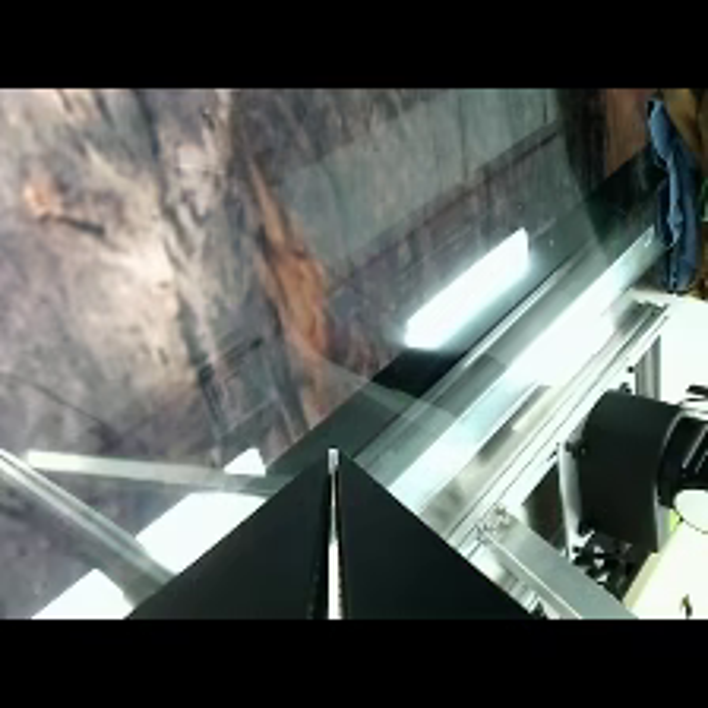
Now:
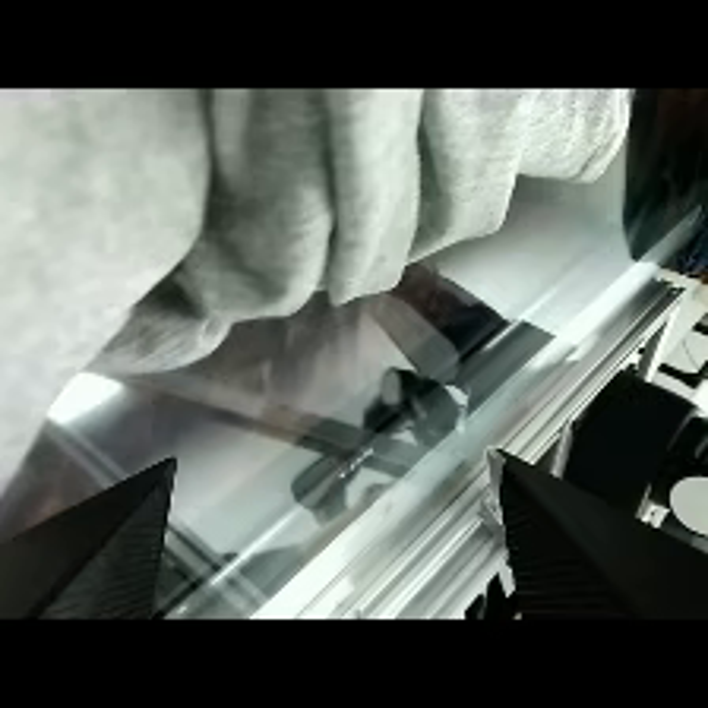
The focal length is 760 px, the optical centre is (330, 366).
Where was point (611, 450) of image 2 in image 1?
[615, 464]
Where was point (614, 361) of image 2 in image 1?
[602, 382]
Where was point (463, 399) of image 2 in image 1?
[425, 430]
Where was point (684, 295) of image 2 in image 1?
[674, 312]
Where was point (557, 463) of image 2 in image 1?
[567, 486]
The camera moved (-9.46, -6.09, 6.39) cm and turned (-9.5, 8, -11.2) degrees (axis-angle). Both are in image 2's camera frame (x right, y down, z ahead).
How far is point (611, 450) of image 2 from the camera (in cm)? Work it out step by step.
Same point in image 1: (615, 464)
Lens distortion: small
With the camera's turn undone = (615, 464) rotated by (9.5, -8, 11.2) degrees = (486, 377)
Parallax in x = 486 − 611 = -125 px
Pixels from centre = 486 − 330 = 156 px
Depth = (focal length × move right − pixels from centre × move ahead) / parallax = (760 × (-9.46) − 156 × 6.39) / (-125) = (-7189.6 − 996.84) / (-125) = -8186.44 / (-125) = 65.5 cm
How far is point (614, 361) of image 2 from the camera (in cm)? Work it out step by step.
Same point in image 1: (602, 382)
Lens distortion: small
With the camera's turn undone = (602, 382) rotated by (9.5, -8, 11.2) degrees = (493, 299)
Parallax in x = 493 − 614 = -121 px
Pixels from centre = 493 − 330 = 163 px
Depth = (focal length × move right − pixels from centre × move ahead) / parallax = (760 × (-9.46) − 163 × 6.39) / (-121) = (-7189.6 − 1041.57) / (-121) = -8231.17 / (-121) = 68.0 cm
